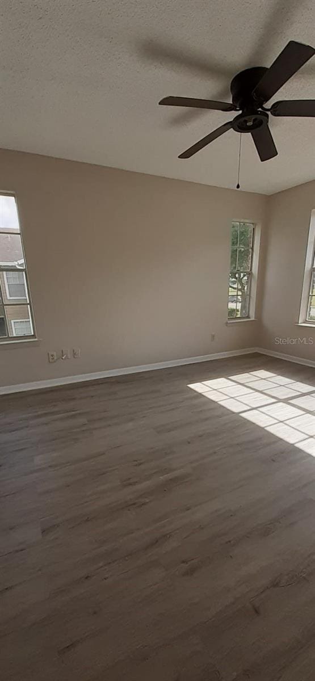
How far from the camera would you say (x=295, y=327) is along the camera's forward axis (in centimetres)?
456

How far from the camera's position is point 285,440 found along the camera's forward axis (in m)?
2.39

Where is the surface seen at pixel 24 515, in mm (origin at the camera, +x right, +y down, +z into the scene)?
(-786, 1029, 1664)

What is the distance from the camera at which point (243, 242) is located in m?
4.83

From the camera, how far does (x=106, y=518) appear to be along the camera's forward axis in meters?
1.63

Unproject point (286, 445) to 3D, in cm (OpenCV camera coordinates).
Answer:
(106, 86, 231)

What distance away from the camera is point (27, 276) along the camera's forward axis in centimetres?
329

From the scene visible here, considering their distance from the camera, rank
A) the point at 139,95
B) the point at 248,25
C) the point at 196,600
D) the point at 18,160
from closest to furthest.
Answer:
the point at 196,600, the point at 248,25, the point at 139,95, the point at 18,160

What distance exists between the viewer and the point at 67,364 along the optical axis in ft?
12.2

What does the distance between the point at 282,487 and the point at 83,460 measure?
4.66 feet

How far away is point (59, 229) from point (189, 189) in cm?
197

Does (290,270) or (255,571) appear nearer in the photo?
(255,571)

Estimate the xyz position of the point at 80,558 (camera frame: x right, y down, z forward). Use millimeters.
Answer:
(-383, 1079, 1399)

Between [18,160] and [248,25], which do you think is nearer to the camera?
[248,25]

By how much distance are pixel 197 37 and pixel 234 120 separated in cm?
46

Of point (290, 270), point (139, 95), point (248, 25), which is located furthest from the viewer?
point (290, 270)

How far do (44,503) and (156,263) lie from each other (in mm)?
3171

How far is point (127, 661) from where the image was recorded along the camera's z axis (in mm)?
1016

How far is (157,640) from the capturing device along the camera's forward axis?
1.08 metres

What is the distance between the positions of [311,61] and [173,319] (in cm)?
301

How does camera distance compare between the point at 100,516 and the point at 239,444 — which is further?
the point at 239,444

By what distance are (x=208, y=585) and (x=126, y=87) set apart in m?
3.03

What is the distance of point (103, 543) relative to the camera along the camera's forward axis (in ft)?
4.84
